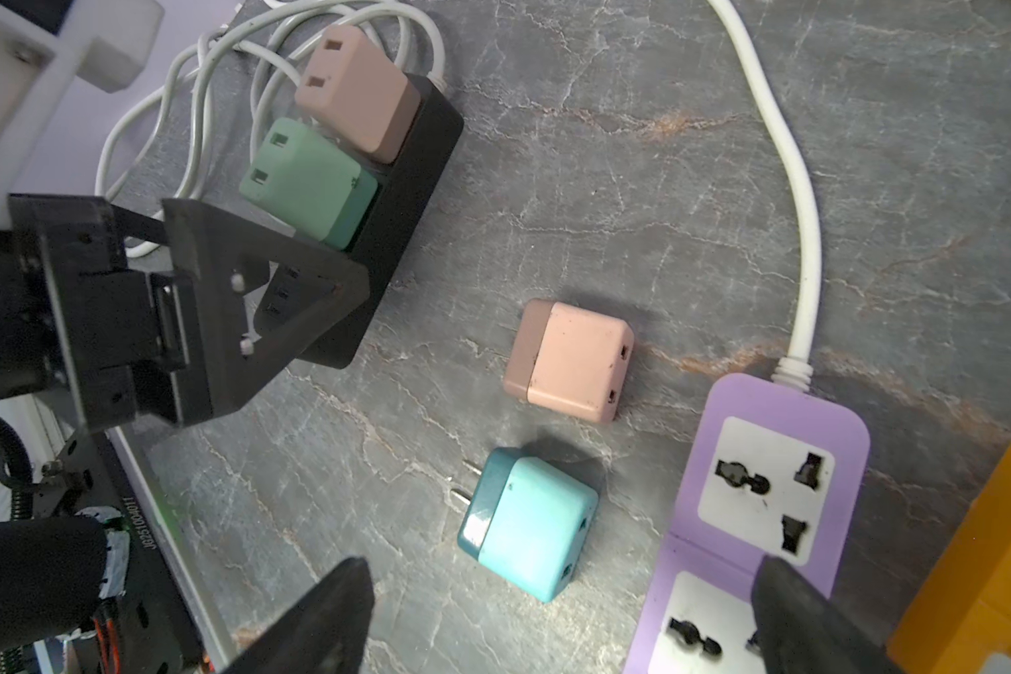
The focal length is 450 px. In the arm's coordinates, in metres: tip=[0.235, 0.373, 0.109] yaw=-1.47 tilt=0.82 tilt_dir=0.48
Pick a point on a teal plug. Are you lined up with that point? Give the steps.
Teal plug: pixel (529, 513)
Going straight down, the gripper lands at: (643, 527)
Gap right in the image ≈ -0.039 m
Gap up in the image ≈ 0.006 m
Image right, in the arm's axes = (cos(yaw), sin(yaw)) = (cos(-1.47), sin(-1.47)) = (0.101, -0.995)
Image up, in the arm's axes = (-sin(yaw), cos(yaw)) = (0.995, 0.101)
Move = gap right × image right + gap up × image up = -0.039 × (0.101, -0.995) + 0.006 × (0.995, 0.101) = (0.002, 0.039) m
Goal = tip + move = (0.235, 0.373) + (0.002, 0.039) = (0.237, 0.412) m
Length of the move = √(0.002² + 0.039²) = 0.039 m
Lined up (within 0.02 m)? 0.039 ≥ 0.02, so no
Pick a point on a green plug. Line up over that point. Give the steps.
Green plug: pixel (304, 181)
Going straight down, the gripper lands at: (643, 527)
Gap right in the image ≈ -0.134 m
Gap up in the image ≈ 0.139 m
Image right, in the arm's axes = (cos(yaw), sin(yaw)) = (cos(-1.47), sin(-1.47)) = (0.101, -0.995)
Image up, in the arm's axes = (-sin(yaw), cos(yaw)) = (0.995, 0.101)
Move = gap right × image right + gap up × image up = -0.134 × (0.101, -0.995) + 0.139 × (0.995, 0.101) = (0.125, 0.147) m
Goal = tip + move = (0.235, 0.373) + (0.125, 0.147) = (0.360, 0.520) m
Length of the move = √(0.125² + 0.147²) = 0.193 m
Already lined up (within 0.02 m)? 0.193 ≥ 0.02, so no
